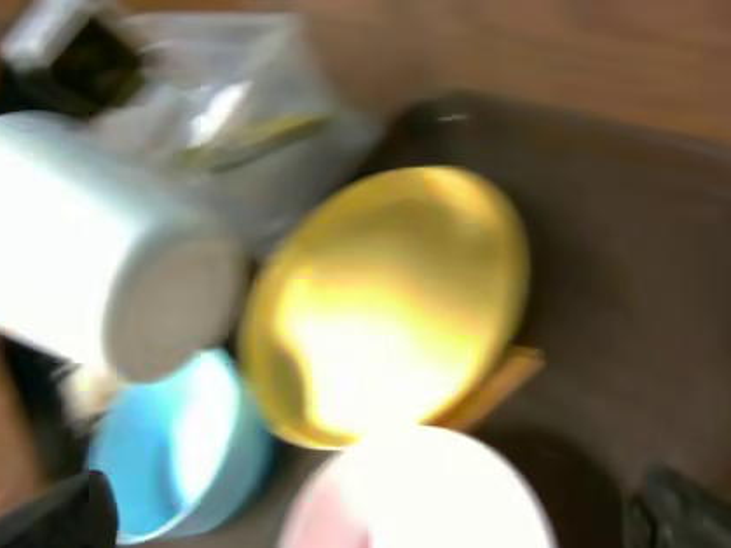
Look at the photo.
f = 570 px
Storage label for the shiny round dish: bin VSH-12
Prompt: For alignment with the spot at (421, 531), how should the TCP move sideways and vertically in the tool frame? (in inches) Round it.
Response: right 1 inch / down 5 inches

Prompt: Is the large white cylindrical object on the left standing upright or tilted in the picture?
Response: It looks tilted in the picture, with its round end pointing toward the lower right.

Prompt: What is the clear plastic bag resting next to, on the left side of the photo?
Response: a white cylindrical object

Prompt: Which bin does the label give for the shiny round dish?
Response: bin VSH-12

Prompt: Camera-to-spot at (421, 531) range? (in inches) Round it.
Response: about 10 inches

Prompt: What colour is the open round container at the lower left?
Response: light blue

